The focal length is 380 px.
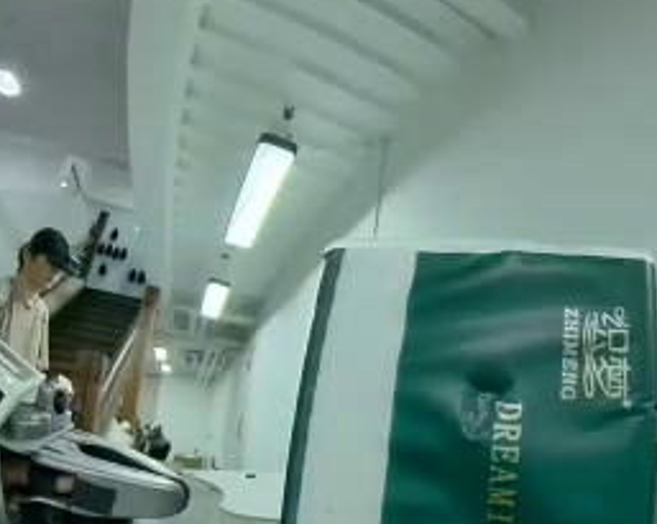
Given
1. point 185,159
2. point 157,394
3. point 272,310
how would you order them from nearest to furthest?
point 185,159, point 272,310, point 157,394

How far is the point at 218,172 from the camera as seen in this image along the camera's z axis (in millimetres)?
2785

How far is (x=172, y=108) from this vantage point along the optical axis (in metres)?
2.032

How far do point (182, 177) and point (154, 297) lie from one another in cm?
180.3

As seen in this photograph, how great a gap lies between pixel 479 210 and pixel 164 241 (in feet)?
9.139

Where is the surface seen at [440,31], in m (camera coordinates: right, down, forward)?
(0.422, -1.029, 1.613)

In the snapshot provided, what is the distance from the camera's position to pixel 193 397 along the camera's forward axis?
6.918 m

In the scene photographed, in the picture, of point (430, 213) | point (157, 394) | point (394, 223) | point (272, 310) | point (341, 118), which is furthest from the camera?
point (157, 394)

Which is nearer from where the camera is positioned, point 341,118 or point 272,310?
point 341,118

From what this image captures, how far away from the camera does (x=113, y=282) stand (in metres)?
6.887

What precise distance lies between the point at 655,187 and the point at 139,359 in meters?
4.313

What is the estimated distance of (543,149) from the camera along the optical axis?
1.009 metres

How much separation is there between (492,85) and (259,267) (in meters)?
3.013

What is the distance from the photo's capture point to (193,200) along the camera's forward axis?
3.127m

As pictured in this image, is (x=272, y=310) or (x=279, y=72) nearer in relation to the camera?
(x=279, y=72)

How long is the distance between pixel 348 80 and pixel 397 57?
0.281 meters

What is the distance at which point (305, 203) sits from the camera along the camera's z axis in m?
2.958

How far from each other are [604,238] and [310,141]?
193.7 centimetres

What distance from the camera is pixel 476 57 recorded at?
1.567 metres

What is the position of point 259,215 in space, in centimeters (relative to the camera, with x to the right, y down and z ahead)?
(-42.4, -28.4, 252.7)

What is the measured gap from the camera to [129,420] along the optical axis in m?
3.566

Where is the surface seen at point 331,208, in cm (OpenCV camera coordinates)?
(1.4, -37.7, 284.9)

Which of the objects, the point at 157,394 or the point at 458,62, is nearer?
the point at 458,62
